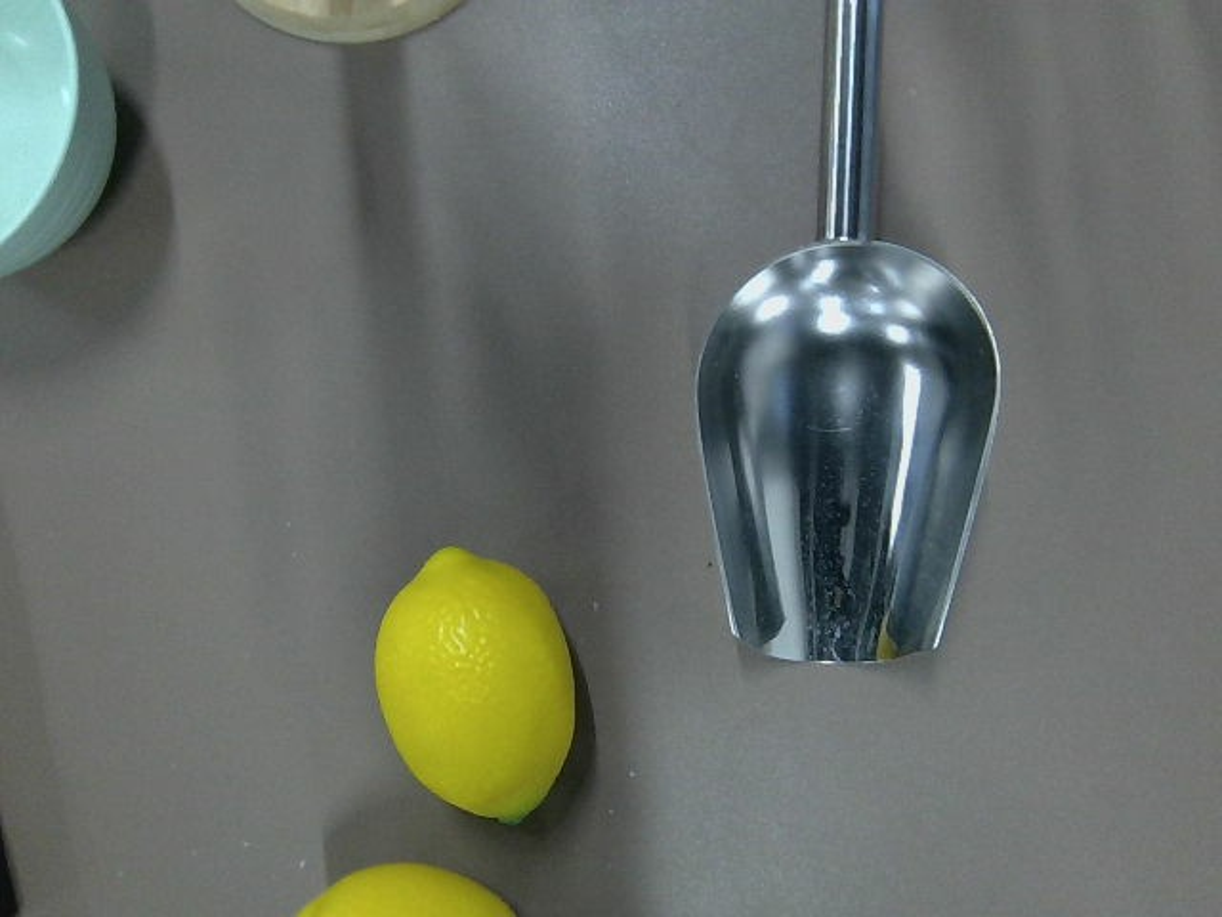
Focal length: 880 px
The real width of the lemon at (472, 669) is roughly 70 mm.
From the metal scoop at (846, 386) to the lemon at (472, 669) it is 152 mm.
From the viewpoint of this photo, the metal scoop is 293 mm away.
